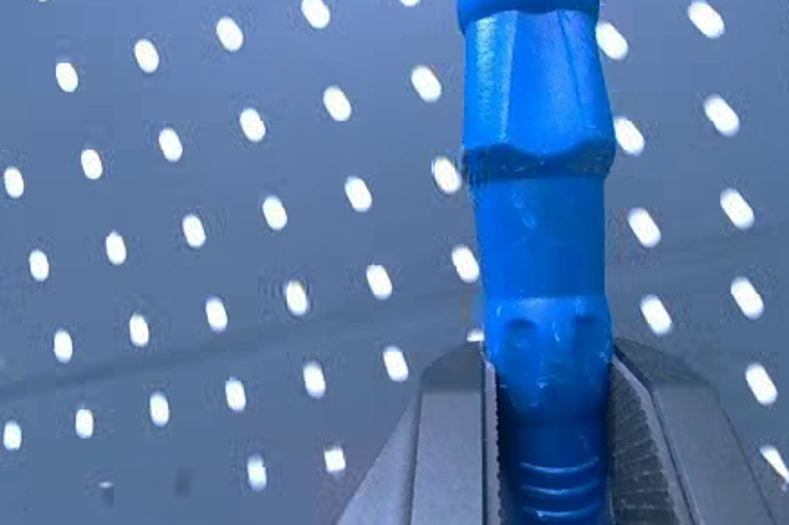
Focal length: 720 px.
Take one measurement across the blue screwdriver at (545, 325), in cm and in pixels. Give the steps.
Real span: about 1.7 cm
Edges: (484, 327), (610, 323)
Apparent span = sqrt((610 - 484)^2 + (327 - 323)^2) = 126 px
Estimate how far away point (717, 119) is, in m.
0.182
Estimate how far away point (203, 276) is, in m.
0.199
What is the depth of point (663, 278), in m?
0.185
